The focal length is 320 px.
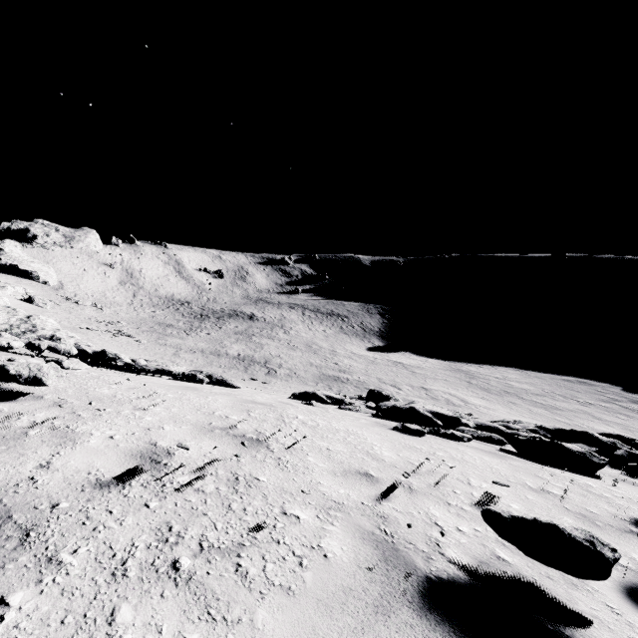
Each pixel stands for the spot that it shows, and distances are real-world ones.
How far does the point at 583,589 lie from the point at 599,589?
143 mm

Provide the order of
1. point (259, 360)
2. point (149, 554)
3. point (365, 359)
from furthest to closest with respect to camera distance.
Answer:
point (365, 359) → point (259, 360) → point (149, 554)

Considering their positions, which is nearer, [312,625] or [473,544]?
[312,625]

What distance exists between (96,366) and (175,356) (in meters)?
27.4

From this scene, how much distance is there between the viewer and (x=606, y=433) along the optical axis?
46.2 ft

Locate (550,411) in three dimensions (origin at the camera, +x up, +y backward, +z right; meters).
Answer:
(-8.72, -30.17, 21.92)

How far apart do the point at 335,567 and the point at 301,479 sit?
1081 millimetres

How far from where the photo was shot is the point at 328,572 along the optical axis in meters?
1.88

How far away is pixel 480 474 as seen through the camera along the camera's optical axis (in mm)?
3941

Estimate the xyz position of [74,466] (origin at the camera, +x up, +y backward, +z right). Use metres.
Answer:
(-1.18, -2.55, -1.96)

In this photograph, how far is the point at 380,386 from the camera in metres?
32.0

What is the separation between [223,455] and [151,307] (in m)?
71.4

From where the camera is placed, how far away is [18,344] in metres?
5.16

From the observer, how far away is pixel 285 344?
49375 millimetres

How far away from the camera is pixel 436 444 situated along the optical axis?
4895 mm

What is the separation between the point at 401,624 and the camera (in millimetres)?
1612

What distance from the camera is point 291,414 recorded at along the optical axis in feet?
17.0

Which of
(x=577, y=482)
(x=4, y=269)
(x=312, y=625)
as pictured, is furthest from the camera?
(x=4, y=269)

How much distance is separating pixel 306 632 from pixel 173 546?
0.90 m

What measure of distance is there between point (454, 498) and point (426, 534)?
0.85 metres

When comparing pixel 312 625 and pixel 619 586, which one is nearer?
pixel 312 625

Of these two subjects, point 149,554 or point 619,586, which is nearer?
point 149,554

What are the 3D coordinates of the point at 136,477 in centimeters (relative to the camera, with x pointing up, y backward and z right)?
(-126, -255, -146)
